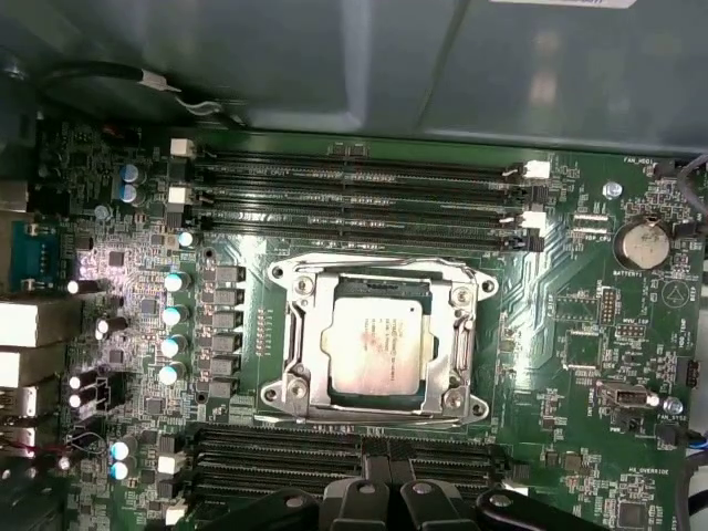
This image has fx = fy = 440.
(1) What's the distance from my viewpoint to the surface at (218, 337)?
[1] 0.192 m
[2] 0.411 m
[3] 0.281 m
Solution: 1
(2) What's the distance from my viewpoint to the surface at (94, 94)?
[1] 0.167 m
[2] 0.042 m
[3] 0.084 m
Solution: 1
(3) What's the distance from my viewpoint to the surface at (351, 21)?
[1] 0.224 m
[2] 0.052 m
[3] 0.108 m
Solution: 3
(4) What's the distance from my viewpoint to the surface at (447, 362)?
[1] 0.191 m
[2] 0.102 m
Solution: 1
(5) What's the distance from my viewpoint to the surface at (482, 35)?
[1] 0.109 m
[2] 0.073 m
[3] 0.049 m
[4] 0.033 m
Solution: 1
(6) What's the distance from my viewpoint to the surface at (646, 287)?
[1] 0.195 m
[2] 0.112 m
Solution: 1
(7) What distance is there between the surface at (351, 21) and the surface at (94, 94)?
[1] 0.238 m
[2] 0.116 m
Solution: 2
